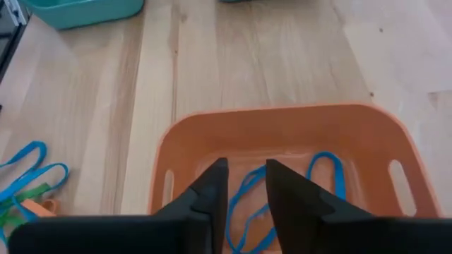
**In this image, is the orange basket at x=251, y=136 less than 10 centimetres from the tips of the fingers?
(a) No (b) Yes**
(b) Yes

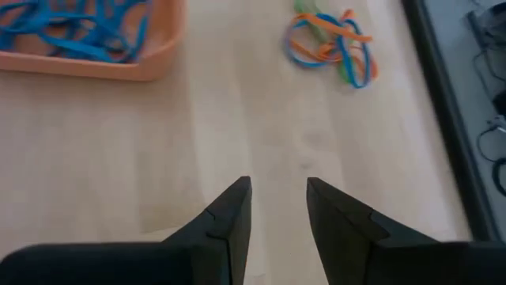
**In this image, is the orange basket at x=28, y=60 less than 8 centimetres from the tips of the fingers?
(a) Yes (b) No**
(b) No

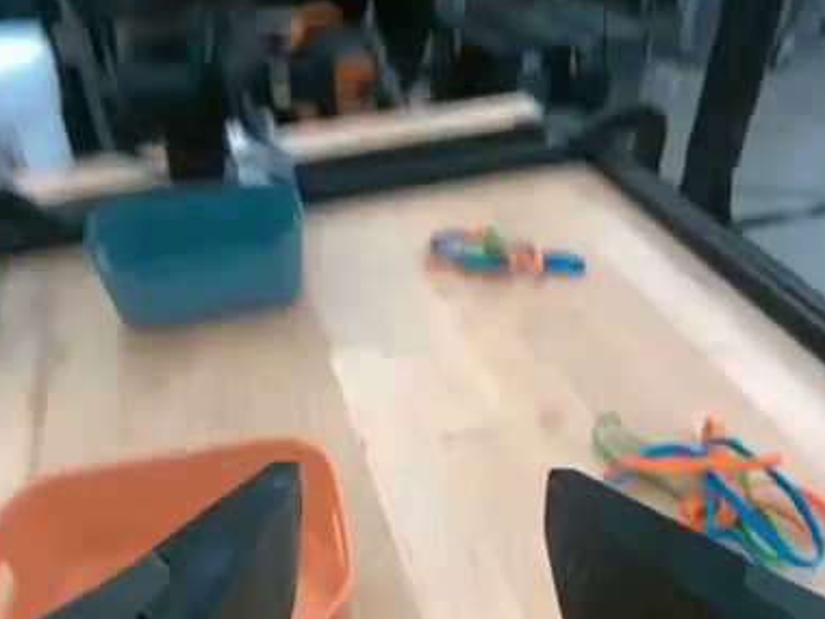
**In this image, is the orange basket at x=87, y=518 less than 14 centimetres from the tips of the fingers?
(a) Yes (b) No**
(b) No

